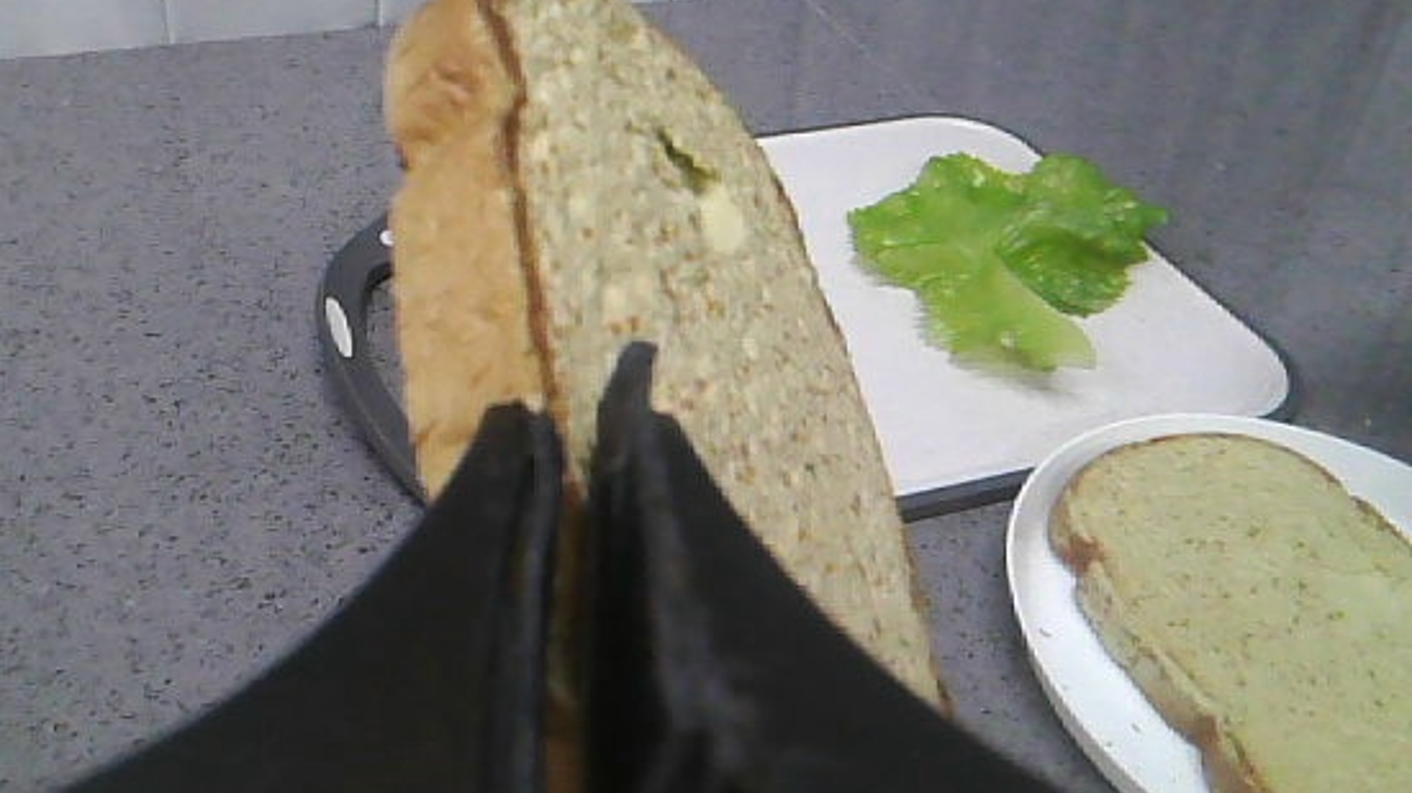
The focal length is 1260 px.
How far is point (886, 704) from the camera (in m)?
0.07
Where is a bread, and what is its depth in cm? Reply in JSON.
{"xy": [1243, 588], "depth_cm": 37.8}
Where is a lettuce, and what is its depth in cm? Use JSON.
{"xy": [1010, 255], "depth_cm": 52.8}
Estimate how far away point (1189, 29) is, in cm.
79.7
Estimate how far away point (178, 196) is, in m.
0.58
